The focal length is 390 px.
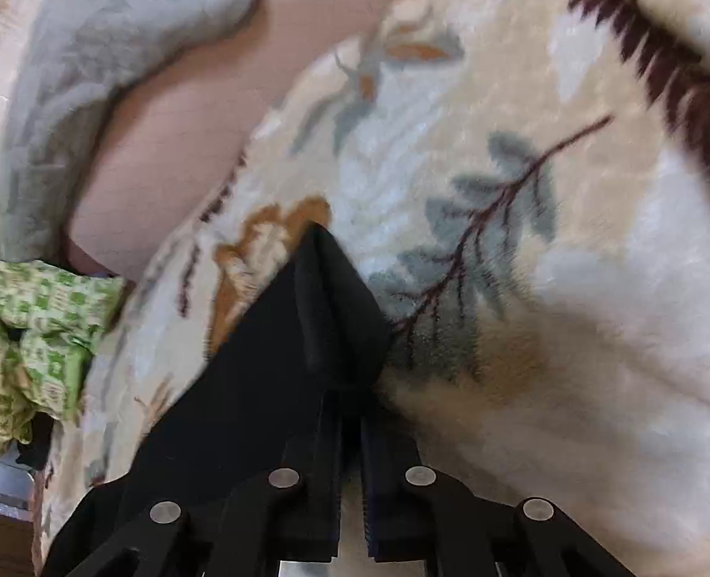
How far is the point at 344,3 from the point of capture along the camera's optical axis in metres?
0.303

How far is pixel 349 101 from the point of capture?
0.255m

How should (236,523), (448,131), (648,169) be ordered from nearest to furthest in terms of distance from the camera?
1. (236,523)
2. (648,169)
3. (448,131)

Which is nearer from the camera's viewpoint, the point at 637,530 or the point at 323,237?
the point at 637,530

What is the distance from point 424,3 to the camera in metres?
0.253

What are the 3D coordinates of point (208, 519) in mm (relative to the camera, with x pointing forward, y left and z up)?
(67, 31, -49)

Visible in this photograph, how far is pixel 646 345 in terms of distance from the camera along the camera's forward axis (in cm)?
8.3

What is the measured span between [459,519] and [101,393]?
496 mm

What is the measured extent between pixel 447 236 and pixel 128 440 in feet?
1.084

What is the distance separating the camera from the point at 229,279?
26.6cm

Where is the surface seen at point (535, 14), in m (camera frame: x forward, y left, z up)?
(0.166, -0.106, 0.162)

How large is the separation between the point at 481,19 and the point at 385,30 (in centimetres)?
10.1

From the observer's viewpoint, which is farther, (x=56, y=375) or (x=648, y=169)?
(x=56, y=375)

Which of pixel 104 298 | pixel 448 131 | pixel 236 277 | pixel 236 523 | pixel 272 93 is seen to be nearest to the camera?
pixel 236 523

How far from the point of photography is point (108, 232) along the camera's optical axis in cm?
47.1

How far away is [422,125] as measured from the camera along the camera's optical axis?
0.188 meters

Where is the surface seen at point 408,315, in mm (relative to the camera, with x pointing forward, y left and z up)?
(150, -21, -10)

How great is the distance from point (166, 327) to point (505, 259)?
300mm

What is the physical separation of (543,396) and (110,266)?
59.8 cm

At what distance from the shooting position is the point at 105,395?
387 millimetres

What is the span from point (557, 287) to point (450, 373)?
4.7 centimetres

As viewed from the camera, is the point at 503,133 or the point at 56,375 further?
the point at 56,375

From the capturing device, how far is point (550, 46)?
15.0 centimetres
